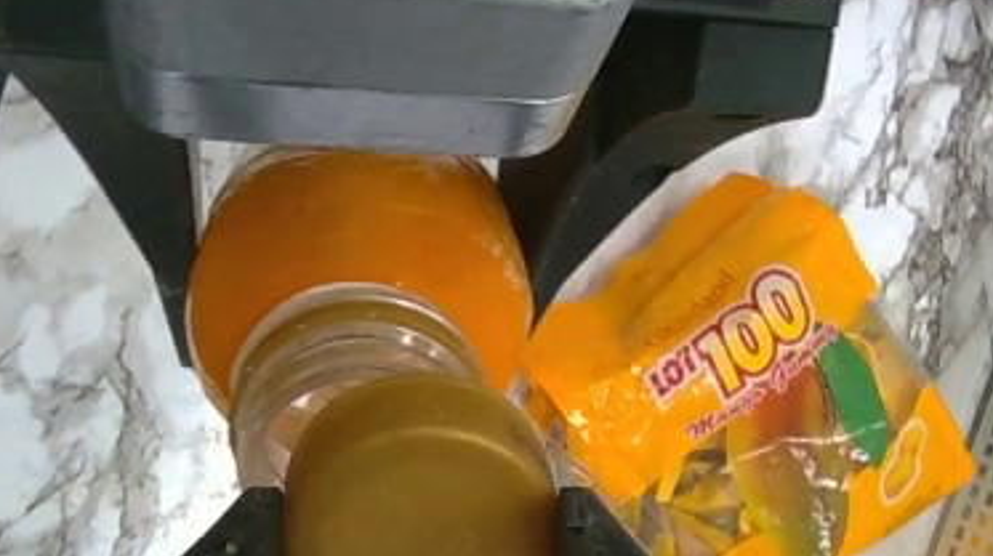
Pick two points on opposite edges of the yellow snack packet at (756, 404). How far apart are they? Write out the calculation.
Actual size ≈ 14.6 cm
Edge pixels: (639, 252), (866, 545)
Size in pixels = √((866 - 639)² + (545 - 252)²) = 371 px
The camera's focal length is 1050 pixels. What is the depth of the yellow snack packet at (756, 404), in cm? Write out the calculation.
Distance from the camera = focal length × actual size / size in pixels = 1050 × 14.6 / 371 = 41.3 cm
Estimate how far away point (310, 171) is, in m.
0.183
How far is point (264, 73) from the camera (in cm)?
8.2
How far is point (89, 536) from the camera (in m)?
0.393
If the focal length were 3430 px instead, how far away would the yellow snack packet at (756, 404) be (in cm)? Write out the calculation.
Distance from the camera = focal length × actual size / size in pixels = 3430 × 14.6 / 371 = 135.0 cm
